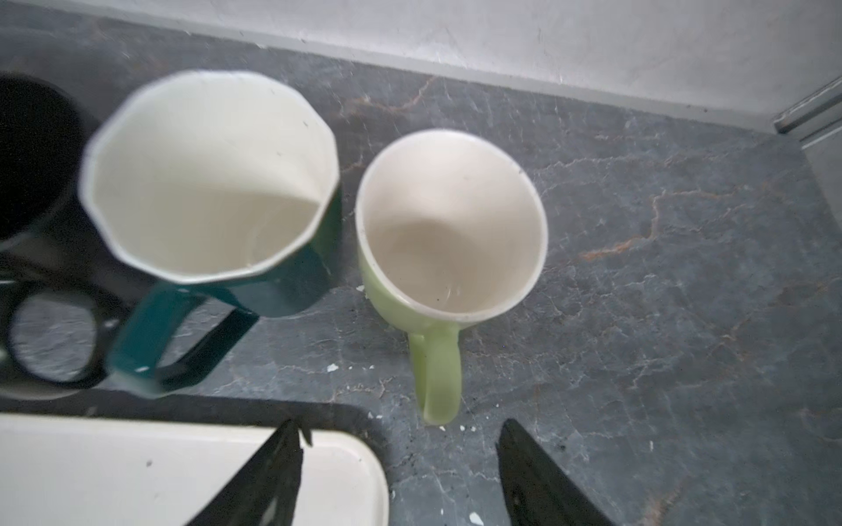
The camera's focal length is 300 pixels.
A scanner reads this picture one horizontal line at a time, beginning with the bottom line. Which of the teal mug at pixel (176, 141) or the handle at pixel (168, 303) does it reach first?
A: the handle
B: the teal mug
A
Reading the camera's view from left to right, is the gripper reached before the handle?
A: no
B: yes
A
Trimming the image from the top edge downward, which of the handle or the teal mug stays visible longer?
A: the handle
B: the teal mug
A
